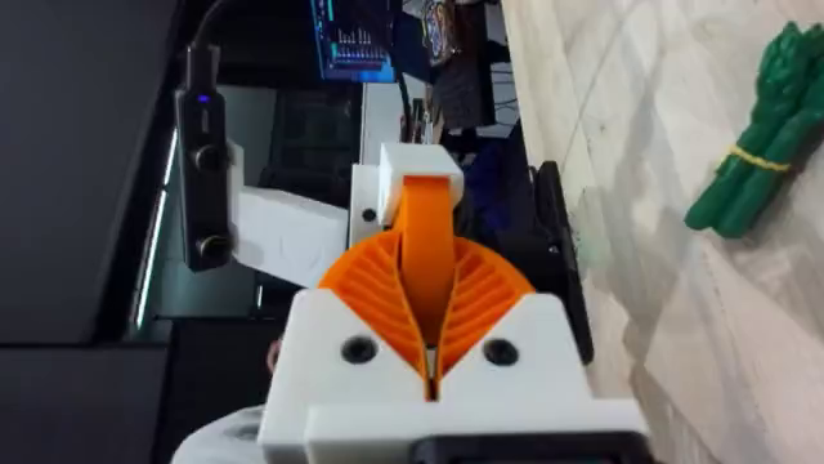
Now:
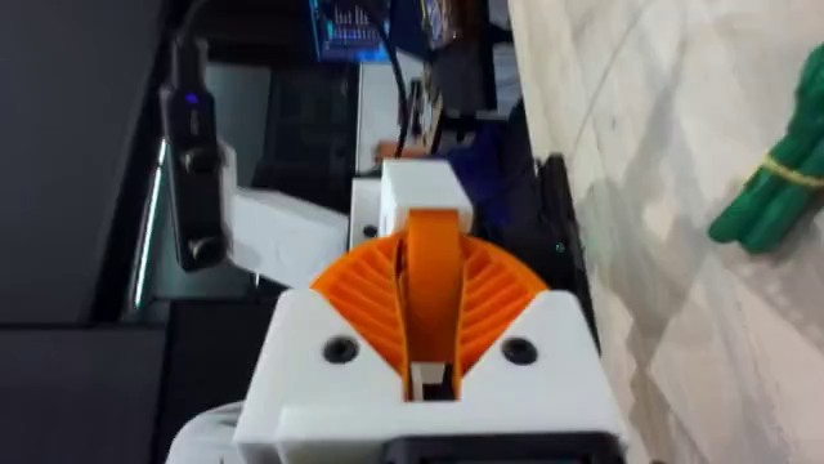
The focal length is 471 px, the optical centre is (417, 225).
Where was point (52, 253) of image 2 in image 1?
[56, 270]
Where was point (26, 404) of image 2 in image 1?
[25, 422]
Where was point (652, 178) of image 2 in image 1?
[638, 177]
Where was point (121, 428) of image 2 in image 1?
[120, 447]
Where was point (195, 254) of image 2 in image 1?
[201, 251]
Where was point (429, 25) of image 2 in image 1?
[429, 42]
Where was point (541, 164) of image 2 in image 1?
[536, 171]
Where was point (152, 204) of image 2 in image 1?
[156, 226]
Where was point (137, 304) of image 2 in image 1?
[139, 324]
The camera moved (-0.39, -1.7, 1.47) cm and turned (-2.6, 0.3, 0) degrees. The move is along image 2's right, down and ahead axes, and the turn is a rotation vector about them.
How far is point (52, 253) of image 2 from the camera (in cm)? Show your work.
Match in image 1: (56, 270)
Lens distortion: small
Without the rotation = (56, 270) rotated by (2.6, -0.3, 0) degrees = (53, 249)
Parallax in y = 249 - 253 = -4 px, too small to triangulate
Depth: about 232.3 cm
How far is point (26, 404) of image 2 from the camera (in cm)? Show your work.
Match in image 1: (25, 422)
Lens distortion: small
Without the rotation = (25, 422) rotated by (2.6, -0.3, 0) degrees = (28, 398)
Parallax in y = 398 - 404 = -6 px, too small to triangulate
Depth: about 204.2 cm
